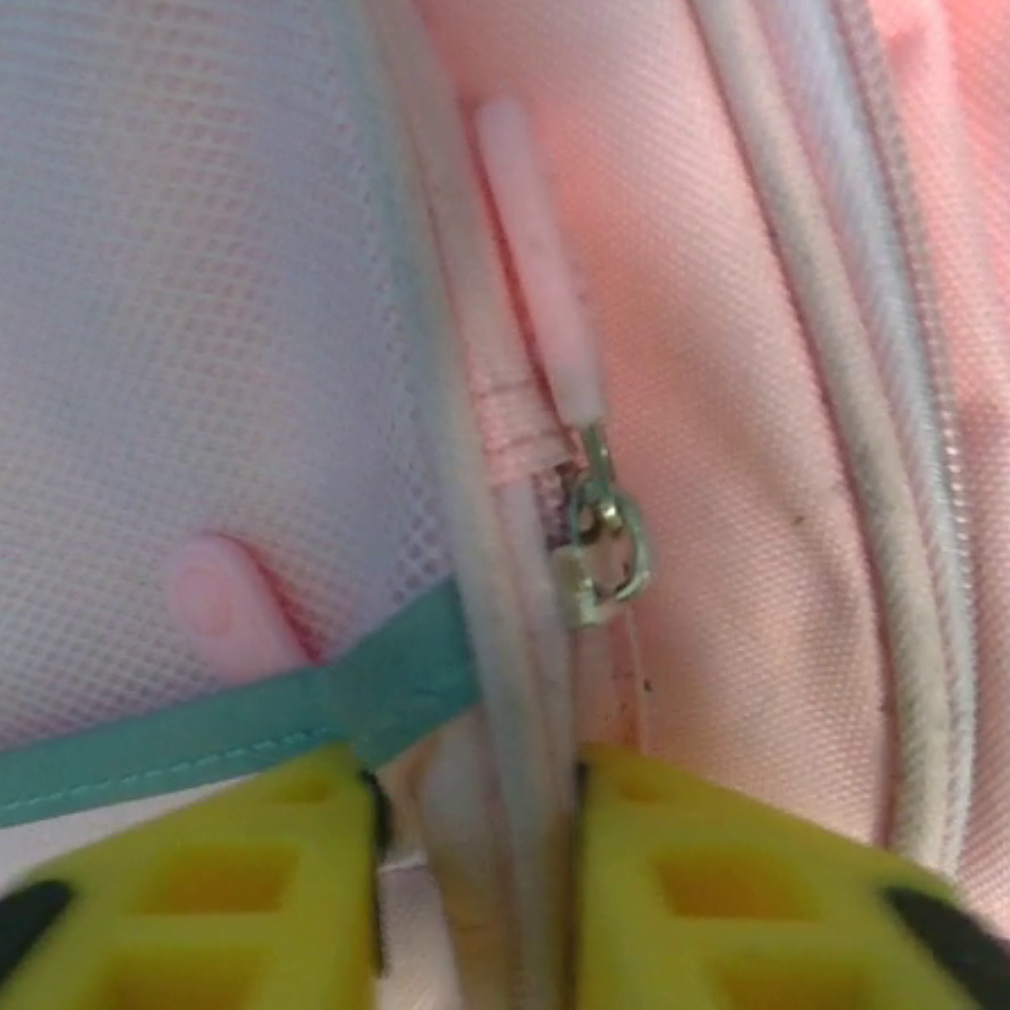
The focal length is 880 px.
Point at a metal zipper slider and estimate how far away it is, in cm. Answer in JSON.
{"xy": [606, 563], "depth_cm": 8.2}
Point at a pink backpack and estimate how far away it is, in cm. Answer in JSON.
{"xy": [170, 432], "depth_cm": 8.9}
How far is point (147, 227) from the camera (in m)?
0.085
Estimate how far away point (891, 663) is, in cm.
8.8
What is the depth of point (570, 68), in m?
0.082
